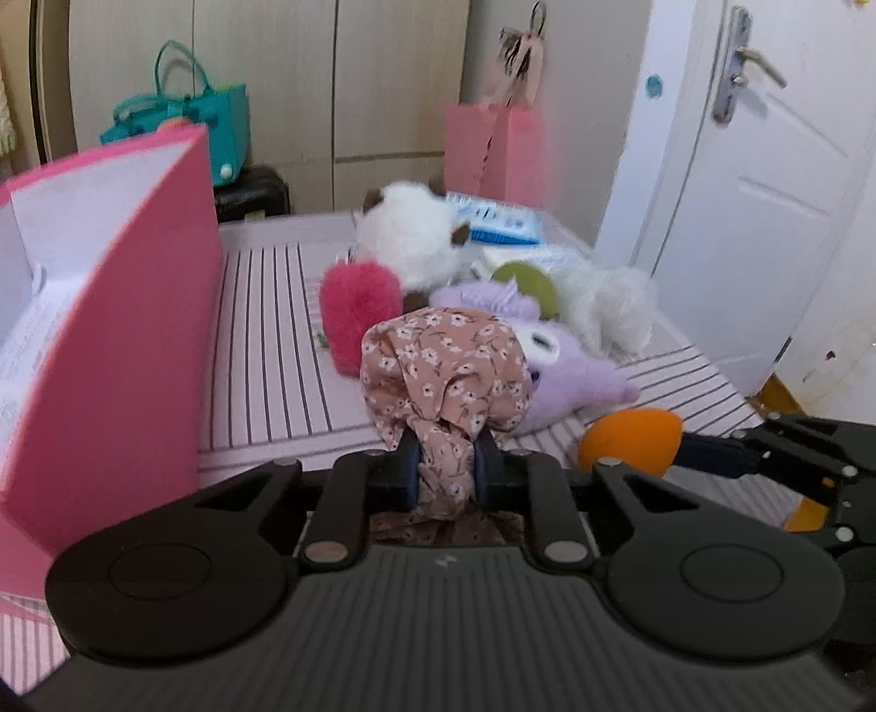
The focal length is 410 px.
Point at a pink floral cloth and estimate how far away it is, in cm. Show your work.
Pixel: (448, 374)
Edge pixels: (376, 426), (515, 426)
Apparent size = 515 - 376 = 139 px
Real size ≈ 5.2 cm
Distance = focal length * real size / apparent size = 410 * 5.2 / 139 = 15.3 cm
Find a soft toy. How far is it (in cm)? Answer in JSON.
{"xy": [409, 228], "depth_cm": 23.6}
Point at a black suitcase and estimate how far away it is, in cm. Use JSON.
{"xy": [260, 194], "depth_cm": 75.6}
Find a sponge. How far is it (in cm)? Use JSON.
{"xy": [643, 438], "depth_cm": 15.2}
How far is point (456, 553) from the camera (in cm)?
5.8
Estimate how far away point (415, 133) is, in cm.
100.4
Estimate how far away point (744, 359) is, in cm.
95.2
